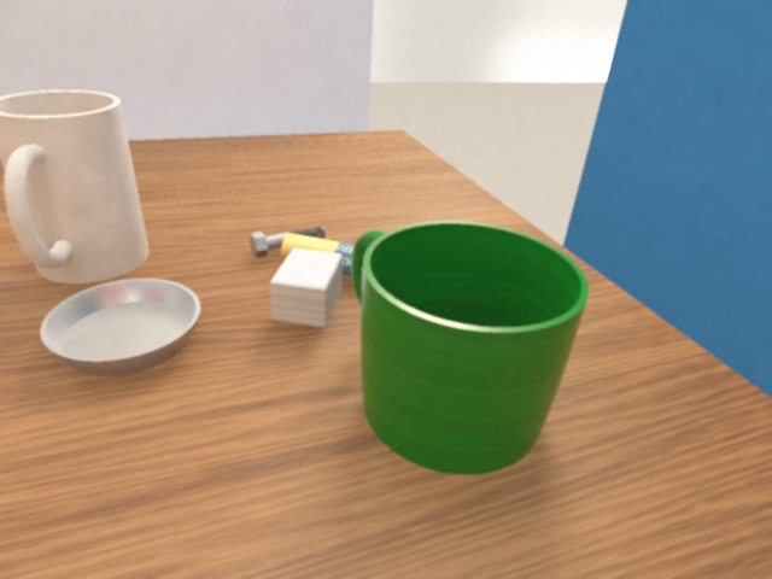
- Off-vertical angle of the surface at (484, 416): 2 deg
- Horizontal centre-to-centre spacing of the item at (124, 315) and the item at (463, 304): 7.0 inches
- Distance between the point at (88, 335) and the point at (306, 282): 4.7 inches
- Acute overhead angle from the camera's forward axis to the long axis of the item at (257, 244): 57 deg
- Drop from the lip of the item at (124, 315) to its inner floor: 0.5 inches
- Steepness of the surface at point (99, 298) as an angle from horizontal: 68 deg
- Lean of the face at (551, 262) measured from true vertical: 0 deg
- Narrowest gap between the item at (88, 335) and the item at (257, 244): 2.7 inches
